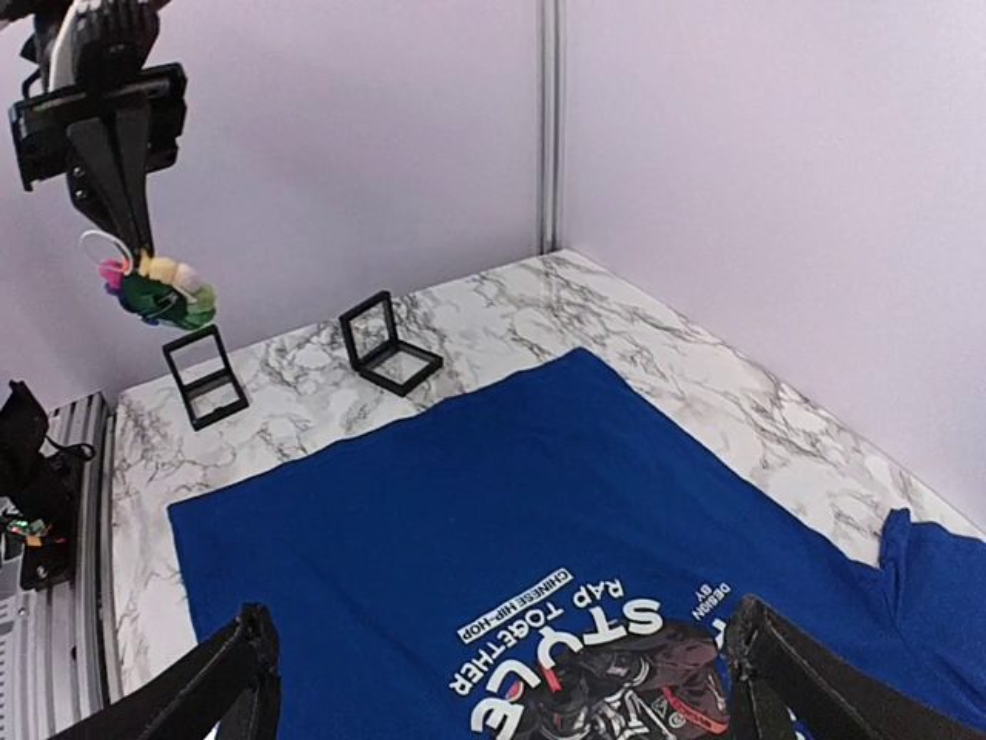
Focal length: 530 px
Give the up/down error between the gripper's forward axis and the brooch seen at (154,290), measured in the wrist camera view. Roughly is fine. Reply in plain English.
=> The brooch seen at (154,290) is 3 cm up.
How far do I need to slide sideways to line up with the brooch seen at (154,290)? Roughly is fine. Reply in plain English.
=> I'd say 18 cm left.
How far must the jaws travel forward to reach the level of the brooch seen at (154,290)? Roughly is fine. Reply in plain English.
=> 16 cm ahead.
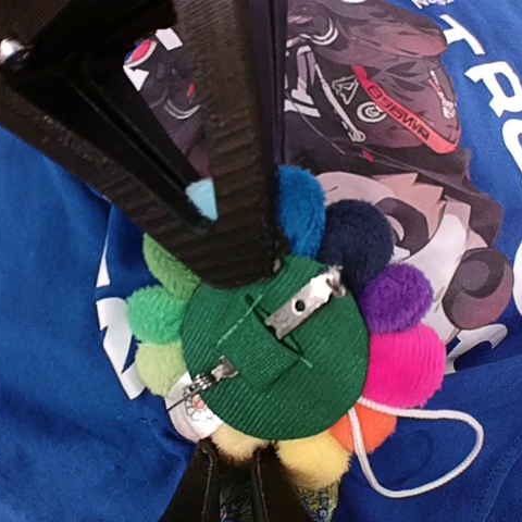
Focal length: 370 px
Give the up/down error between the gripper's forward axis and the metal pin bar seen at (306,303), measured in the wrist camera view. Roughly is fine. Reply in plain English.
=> The metal pin bar seen at (306,303) is 5 cm up.
